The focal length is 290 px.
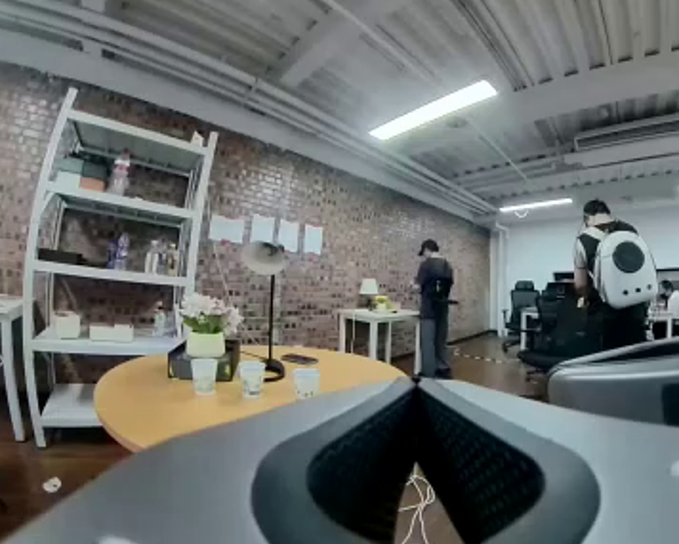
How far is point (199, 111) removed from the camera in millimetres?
2263

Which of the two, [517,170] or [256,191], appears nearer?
[256,191]

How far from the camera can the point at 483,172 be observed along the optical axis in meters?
3.563

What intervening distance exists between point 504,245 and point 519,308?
1367 mm

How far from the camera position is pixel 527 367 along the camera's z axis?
10.252 feet

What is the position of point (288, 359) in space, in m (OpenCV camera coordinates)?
(-0.210, 0.356, 1.184)

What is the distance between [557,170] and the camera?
111.46 inches

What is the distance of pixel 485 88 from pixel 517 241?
13.088 ft

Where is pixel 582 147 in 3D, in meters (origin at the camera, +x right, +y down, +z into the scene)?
(2.521, -1.292, 2.149)

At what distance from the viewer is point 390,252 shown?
12.110 ft

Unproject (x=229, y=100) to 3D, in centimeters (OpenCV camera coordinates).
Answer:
(-108.5, -154.6, 240.8)

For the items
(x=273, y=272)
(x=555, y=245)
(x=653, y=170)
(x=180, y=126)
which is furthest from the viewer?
(x=555, y=245)

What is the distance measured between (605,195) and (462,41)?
3698 mm

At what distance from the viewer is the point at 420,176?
350.5 centimetres

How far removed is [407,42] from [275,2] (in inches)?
41.14

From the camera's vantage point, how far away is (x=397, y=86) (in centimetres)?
236.6

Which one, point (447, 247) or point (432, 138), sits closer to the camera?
point (432, 138)

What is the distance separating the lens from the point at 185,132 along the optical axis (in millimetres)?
2230

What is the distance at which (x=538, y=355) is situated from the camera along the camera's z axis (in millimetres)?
1872

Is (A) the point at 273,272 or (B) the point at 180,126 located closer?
(A) the point at 273,272

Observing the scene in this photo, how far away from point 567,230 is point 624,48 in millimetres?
3402

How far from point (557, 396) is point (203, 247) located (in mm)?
2597

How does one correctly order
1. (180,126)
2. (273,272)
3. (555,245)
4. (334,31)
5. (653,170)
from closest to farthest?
(273,272) → (334,31) → (180,126) → (653,170) → (555,245)
